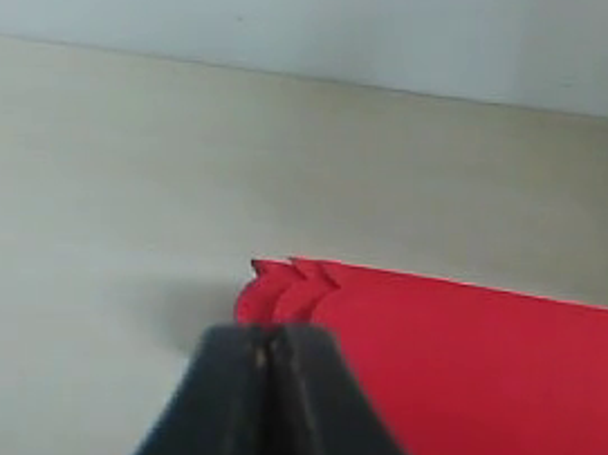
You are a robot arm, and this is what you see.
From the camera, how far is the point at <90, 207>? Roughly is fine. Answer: Somewhere near 21 inches.
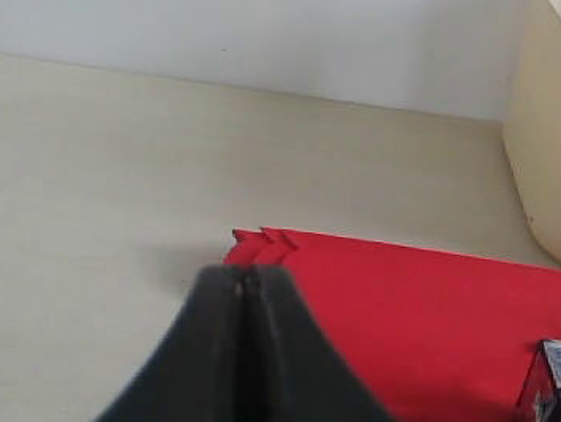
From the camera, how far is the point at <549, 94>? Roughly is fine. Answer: Somewhere near 21 inches.
